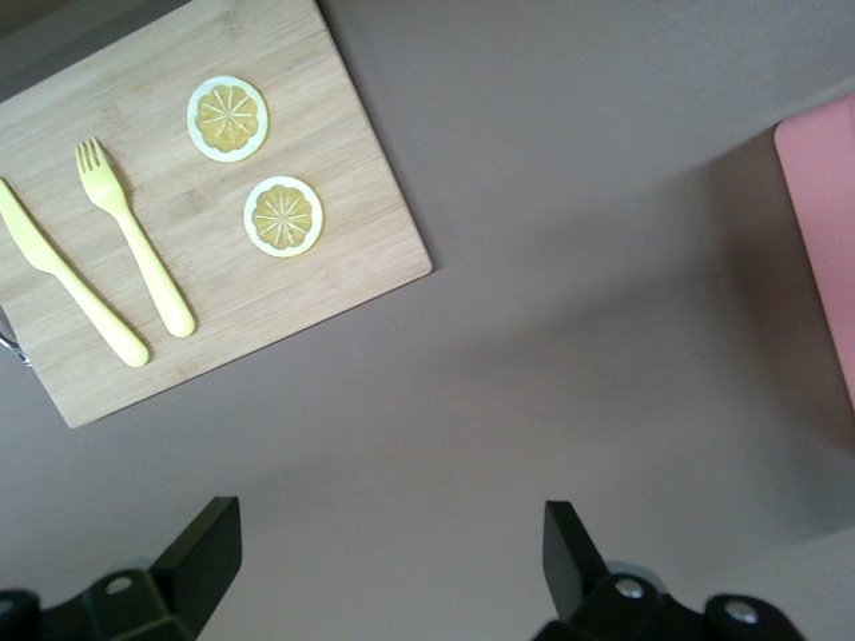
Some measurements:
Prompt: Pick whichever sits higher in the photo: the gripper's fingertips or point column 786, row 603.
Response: the gripper's fingertips

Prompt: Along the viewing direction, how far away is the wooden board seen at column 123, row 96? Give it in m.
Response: around 0.370 m

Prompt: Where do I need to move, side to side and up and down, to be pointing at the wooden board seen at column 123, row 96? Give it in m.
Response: 0.209 m left and 0.198 m up

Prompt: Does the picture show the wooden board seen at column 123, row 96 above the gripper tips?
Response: yes

